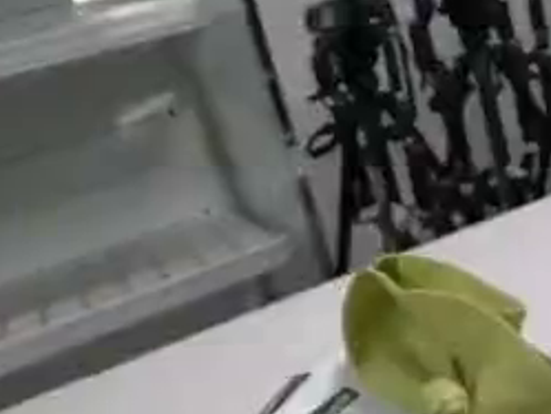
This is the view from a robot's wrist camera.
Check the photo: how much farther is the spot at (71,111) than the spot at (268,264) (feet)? 0.9 feet
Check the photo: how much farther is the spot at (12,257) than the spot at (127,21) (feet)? 1.1 feet
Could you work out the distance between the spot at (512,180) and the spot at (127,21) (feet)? 2.6 feet
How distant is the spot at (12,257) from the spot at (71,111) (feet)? 0.9 feet
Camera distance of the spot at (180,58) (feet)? 4.6 feet
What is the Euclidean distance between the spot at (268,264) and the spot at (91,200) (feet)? 1.5 feet
